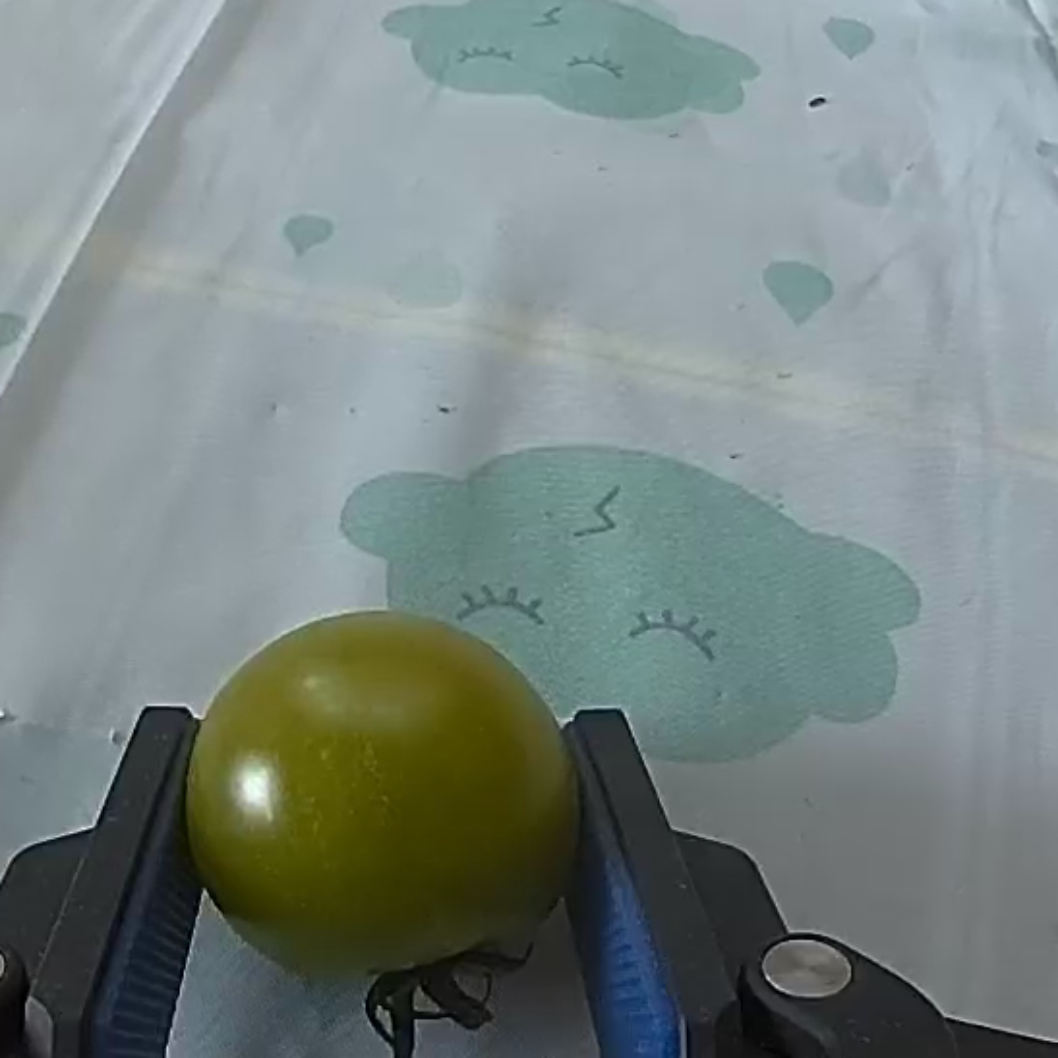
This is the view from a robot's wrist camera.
The green tomato — how wide is it in reality? Use inches. Number only. Answer: 1.5
